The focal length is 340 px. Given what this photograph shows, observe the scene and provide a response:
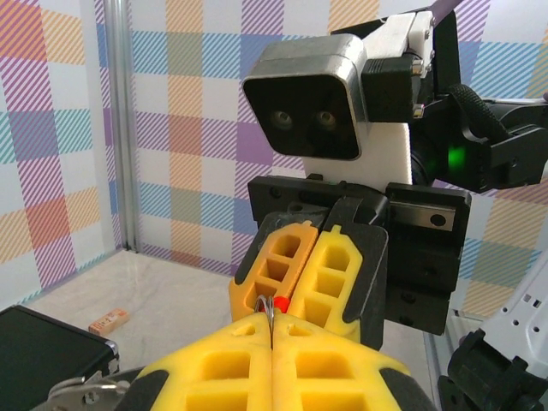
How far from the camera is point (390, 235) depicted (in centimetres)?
15.4

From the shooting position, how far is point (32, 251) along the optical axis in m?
0.66

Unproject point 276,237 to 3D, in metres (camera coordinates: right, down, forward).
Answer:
(0.003, 0.013, 0.141)

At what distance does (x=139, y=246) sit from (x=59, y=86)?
1.450 ft

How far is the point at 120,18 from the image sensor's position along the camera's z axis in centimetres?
73.0

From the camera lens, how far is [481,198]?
628mm

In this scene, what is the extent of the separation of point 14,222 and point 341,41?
71.1cm

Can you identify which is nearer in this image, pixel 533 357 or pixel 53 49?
pixel 533 357

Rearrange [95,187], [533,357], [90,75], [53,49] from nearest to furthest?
[533,357] < [53,49] < [90,75] < [95,187]

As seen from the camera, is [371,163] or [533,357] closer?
[371,163]

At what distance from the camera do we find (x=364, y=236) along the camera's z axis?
12.8 cm

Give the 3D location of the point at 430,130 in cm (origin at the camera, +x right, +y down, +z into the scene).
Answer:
(10.7, -5.1, 22.2)

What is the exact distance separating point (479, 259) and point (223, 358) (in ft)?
2.40

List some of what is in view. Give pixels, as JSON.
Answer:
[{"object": "wire keyring", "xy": [271, 311]}]

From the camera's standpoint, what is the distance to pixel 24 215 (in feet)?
2.07

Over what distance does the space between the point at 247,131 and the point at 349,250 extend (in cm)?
64.9

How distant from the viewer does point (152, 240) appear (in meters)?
0.91

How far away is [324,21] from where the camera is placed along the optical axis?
62.9 cm
